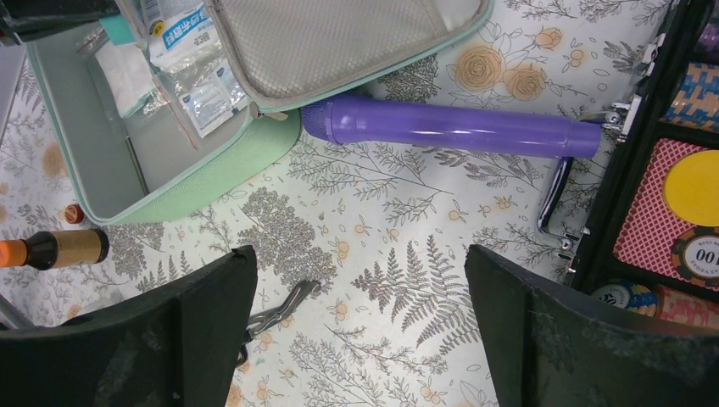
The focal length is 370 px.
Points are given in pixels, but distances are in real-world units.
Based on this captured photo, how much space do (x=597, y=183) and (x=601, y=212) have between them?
0.149 feet

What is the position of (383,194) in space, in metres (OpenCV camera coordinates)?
(0.019, -0.012, 0.341)

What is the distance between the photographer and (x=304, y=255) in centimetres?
36.9

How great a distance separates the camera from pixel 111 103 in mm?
425

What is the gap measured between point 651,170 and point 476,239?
132 millimetres

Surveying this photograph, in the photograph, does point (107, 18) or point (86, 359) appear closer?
point (86, 359)

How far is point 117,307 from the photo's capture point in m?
0.087

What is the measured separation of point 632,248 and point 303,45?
286mm

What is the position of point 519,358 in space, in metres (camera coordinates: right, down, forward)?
(0.042, 0.041, 0.098)

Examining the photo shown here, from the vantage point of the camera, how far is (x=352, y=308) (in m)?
0.352

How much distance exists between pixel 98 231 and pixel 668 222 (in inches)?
23.16

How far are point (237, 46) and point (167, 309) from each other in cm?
25.7

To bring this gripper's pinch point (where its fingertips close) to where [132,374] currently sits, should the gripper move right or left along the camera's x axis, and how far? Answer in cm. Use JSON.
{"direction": "left", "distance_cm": 4.3}

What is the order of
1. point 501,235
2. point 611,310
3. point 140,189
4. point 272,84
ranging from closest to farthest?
point 611,310, point 272,84, point 501,235, point 140,189

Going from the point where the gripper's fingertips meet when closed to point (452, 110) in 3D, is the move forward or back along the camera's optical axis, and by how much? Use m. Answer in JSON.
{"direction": "forward", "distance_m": 0.137}

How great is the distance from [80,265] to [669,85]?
64.6 centimetres

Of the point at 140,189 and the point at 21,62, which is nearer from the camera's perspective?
the point at 140,189

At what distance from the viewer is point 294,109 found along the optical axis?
1.132 feet

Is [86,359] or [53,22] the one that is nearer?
[86,359]

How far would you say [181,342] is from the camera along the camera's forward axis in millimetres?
87

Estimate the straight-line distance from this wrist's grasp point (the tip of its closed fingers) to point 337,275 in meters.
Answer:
0.214

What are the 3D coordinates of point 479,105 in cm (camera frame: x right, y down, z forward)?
(10.0, -8.7, 31.2)

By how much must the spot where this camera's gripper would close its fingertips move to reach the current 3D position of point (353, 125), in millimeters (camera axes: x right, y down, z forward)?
(-7, -87, 158)

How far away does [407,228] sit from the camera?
33.4 cm

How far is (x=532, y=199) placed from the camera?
0.299 metres

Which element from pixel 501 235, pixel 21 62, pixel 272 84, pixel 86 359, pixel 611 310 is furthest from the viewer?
pixel 21 62

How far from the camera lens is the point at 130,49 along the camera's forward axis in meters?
0.403
